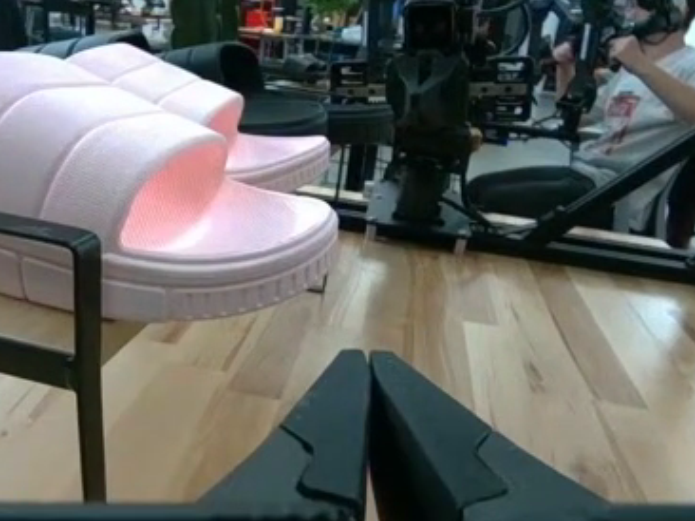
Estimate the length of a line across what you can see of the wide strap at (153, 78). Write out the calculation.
Real size: about 7.4 cm
Opposite edges: (92, 50), (238, 119)
Size in the image = sqrt((238 - 92)^2 + (119 - 50)^2) = 161 px
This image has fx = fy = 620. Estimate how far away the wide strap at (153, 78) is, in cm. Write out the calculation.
Depth = focal length * real size / size in the image = 620 * 7.4 / 161 = 28.5 cm
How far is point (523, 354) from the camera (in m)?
0.514
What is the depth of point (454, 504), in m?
0.060
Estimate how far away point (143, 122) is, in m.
0.198
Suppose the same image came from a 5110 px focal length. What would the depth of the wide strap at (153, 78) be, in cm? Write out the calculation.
Depth = focal length * real size / size in the image = 5110 * 7.4 / 161 = 234.9 cm
